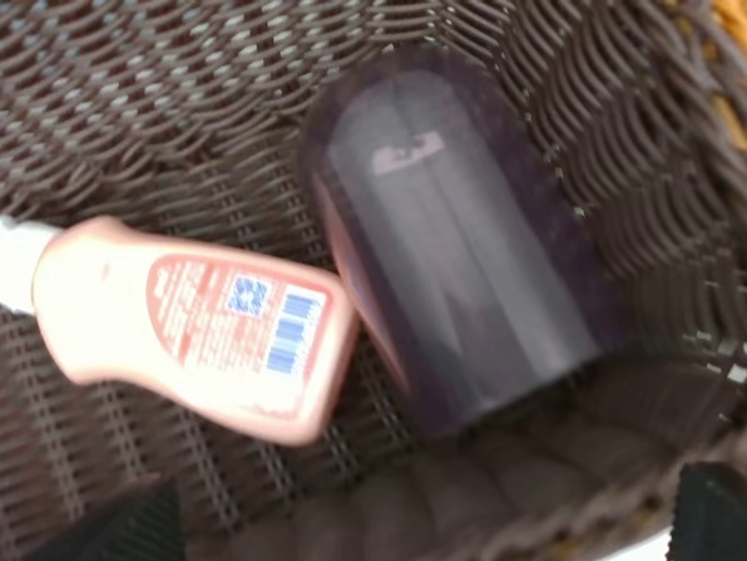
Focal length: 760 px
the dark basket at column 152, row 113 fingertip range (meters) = 0.167
